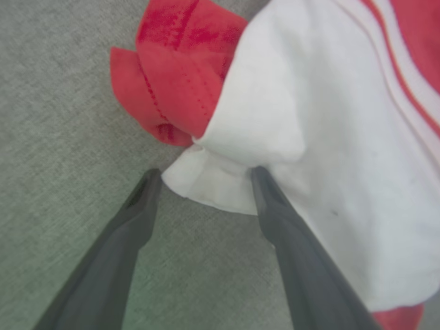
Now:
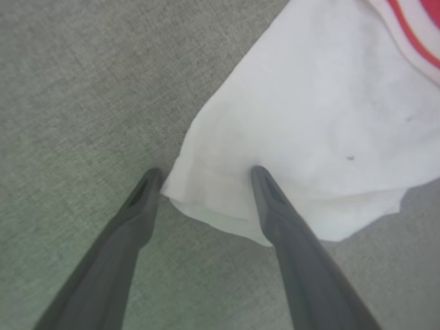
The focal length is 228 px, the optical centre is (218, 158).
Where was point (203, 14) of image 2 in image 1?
[100, 164]
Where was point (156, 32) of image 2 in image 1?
[51, 190]
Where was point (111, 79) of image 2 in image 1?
[8, 244]
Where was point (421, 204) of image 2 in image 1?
hidden
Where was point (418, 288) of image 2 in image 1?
out of view
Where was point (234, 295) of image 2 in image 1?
out of view
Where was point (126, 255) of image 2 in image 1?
on the gripper
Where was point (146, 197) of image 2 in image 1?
on the gripper
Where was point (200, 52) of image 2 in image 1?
[99, 203]
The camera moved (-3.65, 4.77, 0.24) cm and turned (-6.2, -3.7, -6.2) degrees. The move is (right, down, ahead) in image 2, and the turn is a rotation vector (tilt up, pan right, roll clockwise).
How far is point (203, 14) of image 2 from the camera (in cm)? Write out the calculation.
Match in image 1: (100, 164)
Lens distortion: small
Corrected for the turn = (100, 164) rotated by (6.2, 3.7, 6.2) degrees = (119, 128)
Parallax in y = 128 - 14 = 114 px
Pixels from centre = 128 - 158 = -30 px
Depth = (focal length × move down - pixels from centre × move ahead) / parallax = (228 × 4.77 - (-30) × 0.24) / 114 = (1087.56 - (-7.2)) / 114 = 1094.76 / 114 = 9.6 cm
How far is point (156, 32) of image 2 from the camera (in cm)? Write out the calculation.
Match in image 1: (51, 190)
Lens distortion: small
Corrected for the turn = (51, 190) rotated by (6.2, 3.7, 6.2) degrees = (72, 148)
Parallax in y = 148 - 32 = 116 px
Pixels from centre = 148 - 158 = -10 px
Depth = (focal length × move down - pixels from centre × move ahead) / parallax = (228 × 4.77 - (-10) × 0.24) / 116 = (1087.56 - (-2.4)) / 116 = 1089.96 / 116 = 9.4 cm
